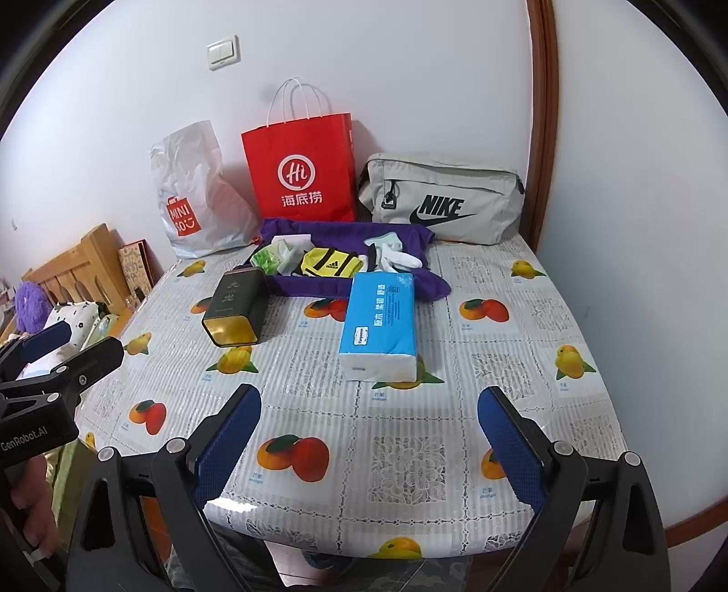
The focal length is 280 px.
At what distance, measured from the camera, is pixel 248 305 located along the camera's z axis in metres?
0.378

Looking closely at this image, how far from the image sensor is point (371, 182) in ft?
1.884

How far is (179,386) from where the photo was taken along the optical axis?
1.106 ft

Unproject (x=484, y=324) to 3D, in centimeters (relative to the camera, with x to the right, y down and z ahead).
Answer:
(17.3, 2.3, 40.0)

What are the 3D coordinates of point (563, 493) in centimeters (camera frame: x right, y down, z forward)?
(5.0, 4.7, 4.7)

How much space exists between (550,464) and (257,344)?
0.408 meters

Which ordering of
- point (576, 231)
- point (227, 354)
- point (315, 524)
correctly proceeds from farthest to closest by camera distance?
point (576, 231) → point (227, 354) → point (315, 524)

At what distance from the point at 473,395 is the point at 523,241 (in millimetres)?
461

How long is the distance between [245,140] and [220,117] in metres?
0.183

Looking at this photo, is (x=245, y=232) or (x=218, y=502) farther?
(x=245, y=232)

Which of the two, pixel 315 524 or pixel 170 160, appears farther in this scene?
pixel 170 160

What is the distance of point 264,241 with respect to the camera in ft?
1.877

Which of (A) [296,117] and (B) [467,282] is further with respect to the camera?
(A) [296,117]

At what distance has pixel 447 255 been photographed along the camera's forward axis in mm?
547

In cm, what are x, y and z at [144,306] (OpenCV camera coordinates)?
(-51.7, -0.8, 49.0)

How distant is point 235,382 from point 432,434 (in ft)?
0.867

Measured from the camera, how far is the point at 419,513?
0.712 feet

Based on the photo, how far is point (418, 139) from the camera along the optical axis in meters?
0.600

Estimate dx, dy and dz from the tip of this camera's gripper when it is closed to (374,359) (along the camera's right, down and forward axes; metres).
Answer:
(0.004, 0.020, 0.183)

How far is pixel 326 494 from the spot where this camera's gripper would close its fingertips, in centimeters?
19.1

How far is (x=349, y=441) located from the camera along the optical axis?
0.929 ft

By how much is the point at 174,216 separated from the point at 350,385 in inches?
22.18

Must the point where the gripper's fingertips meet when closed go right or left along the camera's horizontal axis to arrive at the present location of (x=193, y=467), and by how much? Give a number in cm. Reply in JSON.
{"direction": "left", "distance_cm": 5.2}

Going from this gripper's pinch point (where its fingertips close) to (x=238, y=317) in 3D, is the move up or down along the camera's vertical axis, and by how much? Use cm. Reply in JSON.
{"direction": "up", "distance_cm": 2.6}

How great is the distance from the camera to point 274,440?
0.936 feet

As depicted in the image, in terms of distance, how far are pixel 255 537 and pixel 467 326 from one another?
39.3 cm

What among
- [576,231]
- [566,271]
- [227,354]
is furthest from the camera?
[566,271]
